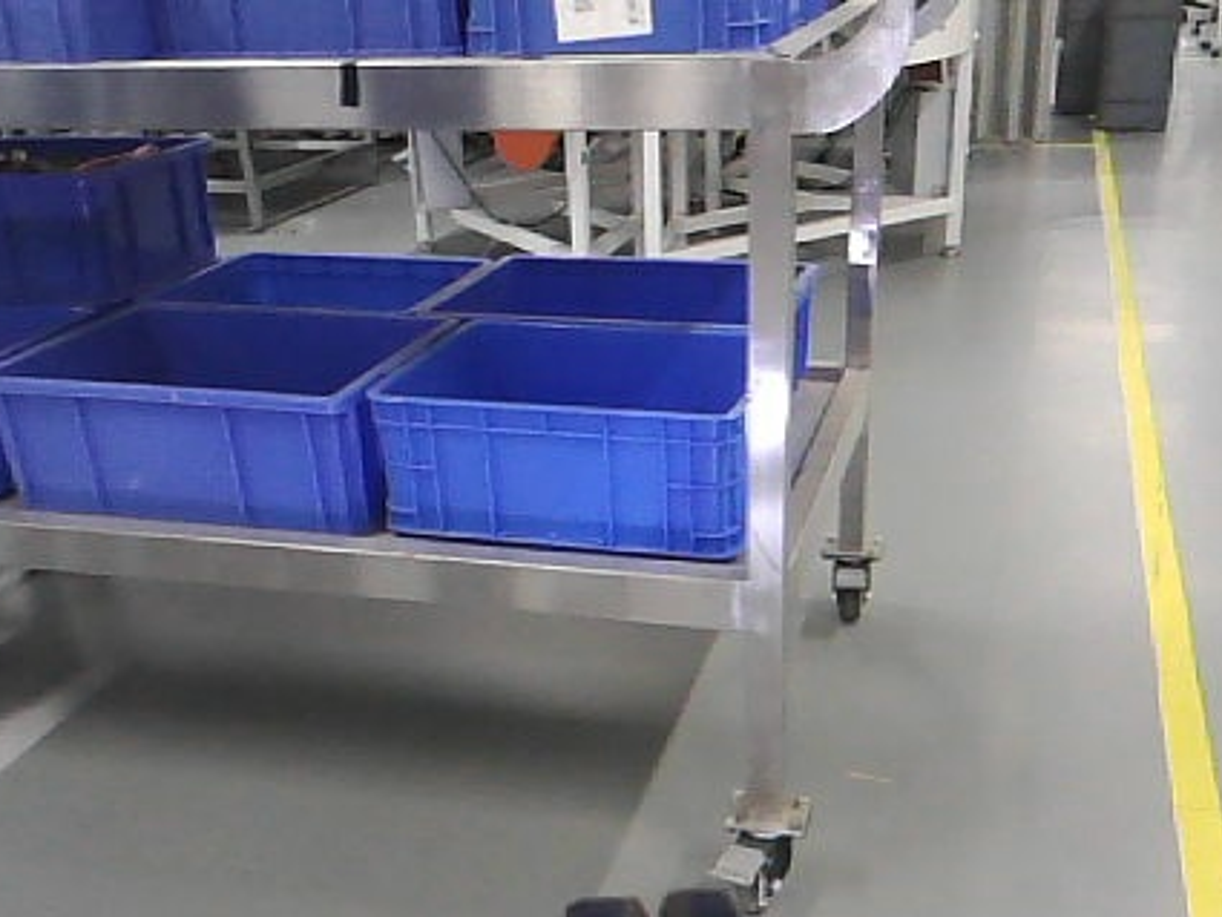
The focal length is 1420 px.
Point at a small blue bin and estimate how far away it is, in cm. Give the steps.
Pixel: (263, 280)
Opposite edges: (185, 284), (455, 284)
Apparent size = 455 - 185 = 270 px
Real size ≈ 39.6 cm
Distance = focal length × real size / apparent size = 1420 × 39.6 / 270 = 208.3 cm
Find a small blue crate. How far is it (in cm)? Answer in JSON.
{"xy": [596, 438], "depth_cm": 151.8}
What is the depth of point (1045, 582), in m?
2.349
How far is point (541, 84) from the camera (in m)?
1.284
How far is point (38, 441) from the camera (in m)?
1.696
